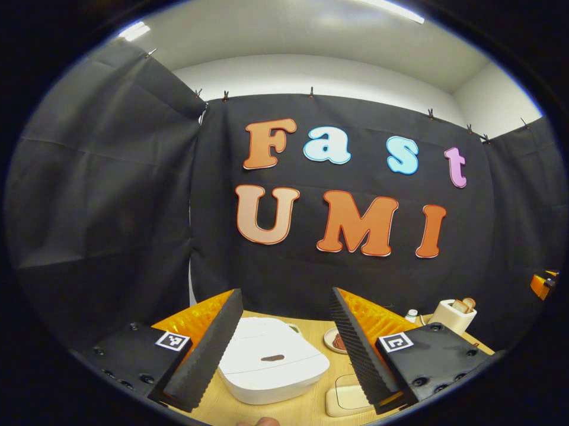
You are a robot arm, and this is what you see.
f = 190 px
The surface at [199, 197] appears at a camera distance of 96.9 centimetres.
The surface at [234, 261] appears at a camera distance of 95.8 centimetres.
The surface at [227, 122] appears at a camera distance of 97.1 centimetres.
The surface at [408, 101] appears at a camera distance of 90.2 centimetres.
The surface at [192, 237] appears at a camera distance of 96.3 centimetres.
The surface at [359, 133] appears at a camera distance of 87.4 centimetres.
